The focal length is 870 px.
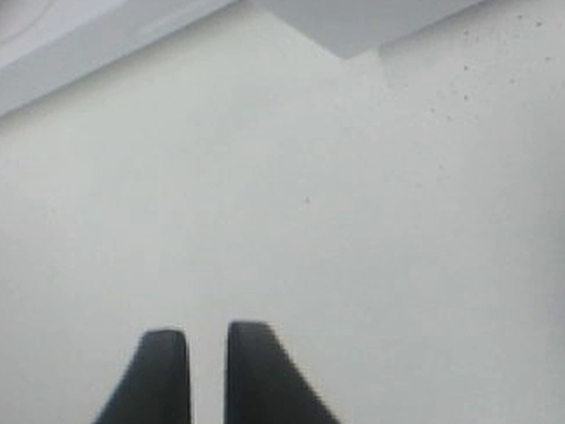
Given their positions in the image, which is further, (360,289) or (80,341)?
(80,341)

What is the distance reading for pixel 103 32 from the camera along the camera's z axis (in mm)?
254

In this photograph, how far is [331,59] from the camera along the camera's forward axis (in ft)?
0.84

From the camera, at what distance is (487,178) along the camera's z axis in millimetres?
231

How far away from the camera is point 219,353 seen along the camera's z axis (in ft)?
0.36

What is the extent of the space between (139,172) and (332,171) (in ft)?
0.22

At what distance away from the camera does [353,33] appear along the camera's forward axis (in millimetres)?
220

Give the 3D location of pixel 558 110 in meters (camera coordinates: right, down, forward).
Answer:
(0.069, -0.026, 0.228)

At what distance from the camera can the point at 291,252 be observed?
25.0 centimetres

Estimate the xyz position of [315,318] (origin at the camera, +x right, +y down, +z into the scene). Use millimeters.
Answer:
(9, 29, 244)

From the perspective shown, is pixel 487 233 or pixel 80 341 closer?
pixel 487 233

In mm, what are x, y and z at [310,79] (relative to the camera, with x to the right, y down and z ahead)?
(8, -39, 256)

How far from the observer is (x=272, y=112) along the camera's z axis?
0.26 metres

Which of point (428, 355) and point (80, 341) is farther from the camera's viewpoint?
point (80, 341)

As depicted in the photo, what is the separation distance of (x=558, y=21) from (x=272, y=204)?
90 mm

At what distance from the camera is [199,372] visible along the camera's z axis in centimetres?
10.3

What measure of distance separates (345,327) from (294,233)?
30mm

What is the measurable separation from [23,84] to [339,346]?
0.426 feet

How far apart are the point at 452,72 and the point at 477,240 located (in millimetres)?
47

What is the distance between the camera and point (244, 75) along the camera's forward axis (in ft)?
0.87
